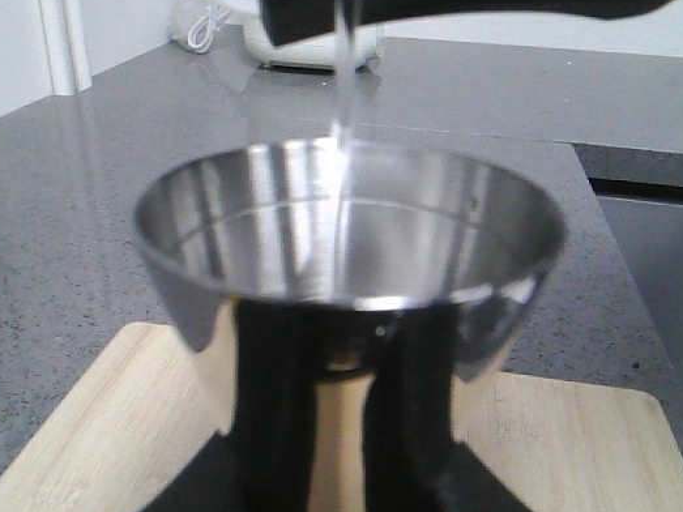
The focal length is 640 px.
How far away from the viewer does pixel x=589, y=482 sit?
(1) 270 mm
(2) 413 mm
1
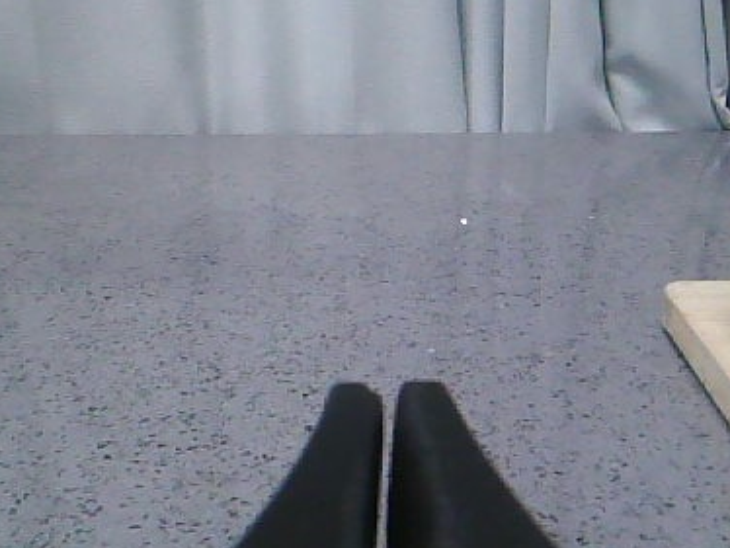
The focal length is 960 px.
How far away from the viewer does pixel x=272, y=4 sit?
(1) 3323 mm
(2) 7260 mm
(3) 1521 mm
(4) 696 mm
4
